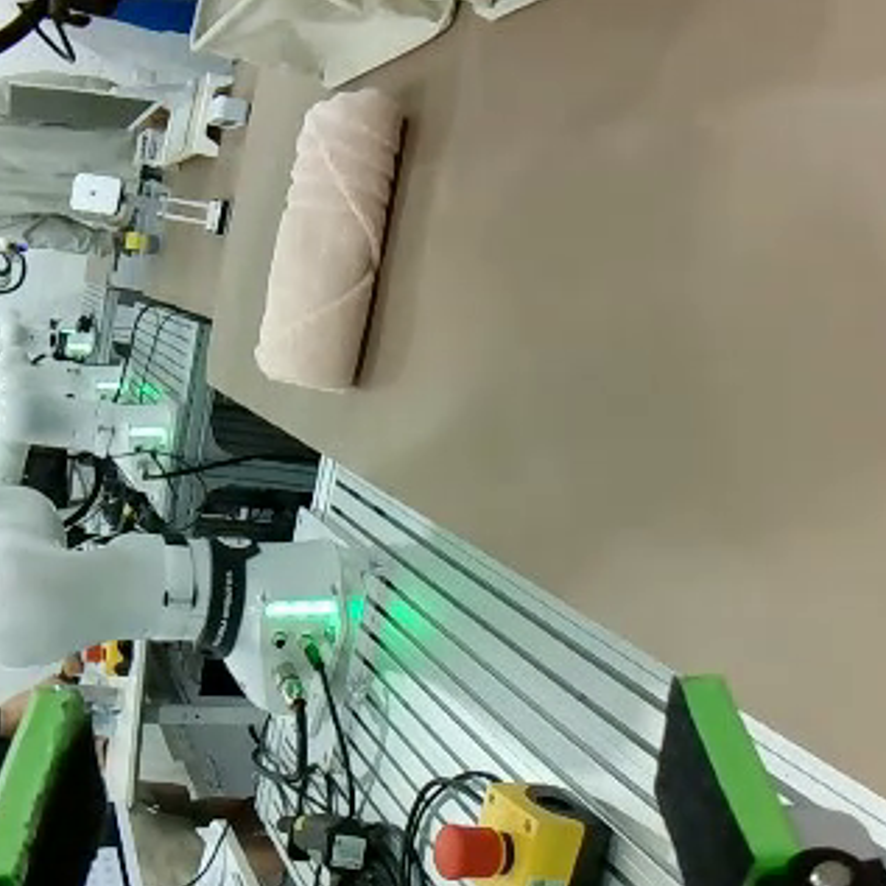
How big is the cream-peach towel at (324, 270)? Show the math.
Real size ≈ 21.3 cm
Opposite edges: (303, 387), (359, 91)
Apparent size = √((359 - 303)² + (387 - 91)²) = 301 px
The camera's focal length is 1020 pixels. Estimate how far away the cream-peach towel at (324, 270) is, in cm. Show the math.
Depth = focal length · real size / apparent size = 1020 · 21.3 / 301 = 72.2 cm
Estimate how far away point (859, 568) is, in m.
0.310
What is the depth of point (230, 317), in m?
1.091
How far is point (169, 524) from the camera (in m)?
2.089
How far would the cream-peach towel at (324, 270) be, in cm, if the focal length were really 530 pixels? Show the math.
Depth = focal length · real size / apparent size = 530 · 21.3 / 301 = 37.5 cm
